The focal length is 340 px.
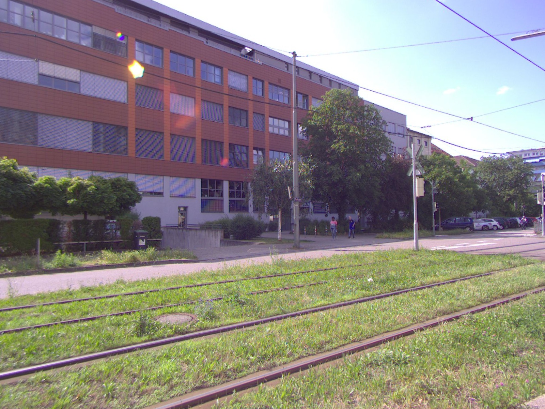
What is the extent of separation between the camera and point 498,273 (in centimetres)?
795

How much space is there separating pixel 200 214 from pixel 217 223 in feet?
32.5

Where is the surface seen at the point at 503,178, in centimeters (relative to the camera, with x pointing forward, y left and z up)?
(6221, -4188, 457)

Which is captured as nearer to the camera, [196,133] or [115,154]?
[115,154]

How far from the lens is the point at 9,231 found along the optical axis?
1360cm

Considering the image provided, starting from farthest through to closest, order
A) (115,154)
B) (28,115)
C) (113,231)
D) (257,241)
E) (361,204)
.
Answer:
1. (361,204)
2. (115,154)
3. (28,115)
4. (257,241)
5. (113,231)

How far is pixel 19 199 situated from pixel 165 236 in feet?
65.5

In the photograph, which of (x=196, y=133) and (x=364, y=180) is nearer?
(x=364, y=180)

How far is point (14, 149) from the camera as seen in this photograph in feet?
84.3

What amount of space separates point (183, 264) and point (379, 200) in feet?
94.5

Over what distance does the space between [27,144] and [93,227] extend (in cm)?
1636

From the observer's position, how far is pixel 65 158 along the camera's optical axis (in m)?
28.0

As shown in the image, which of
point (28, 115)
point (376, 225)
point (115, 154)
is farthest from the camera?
point (376, 225)

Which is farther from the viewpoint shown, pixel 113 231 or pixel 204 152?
pixel 204 152

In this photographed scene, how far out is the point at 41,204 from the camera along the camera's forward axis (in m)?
15.3

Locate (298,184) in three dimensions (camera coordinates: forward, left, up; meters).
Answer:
(22.46, -1.72, 1.29)

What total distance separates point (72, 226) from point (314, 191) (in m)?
20.4

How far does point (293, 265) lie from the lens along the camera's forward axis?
9907mm

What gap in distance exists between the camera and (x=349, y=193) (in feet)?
97.5

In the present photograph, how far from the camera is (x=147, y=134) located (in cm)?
3292

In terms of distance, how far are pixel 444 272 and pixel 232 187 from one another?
1284 inches

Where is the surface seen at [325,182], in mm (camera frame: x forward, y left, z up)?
(29346, -4598, 1803)

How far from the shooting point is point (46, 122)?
27311 millimetres
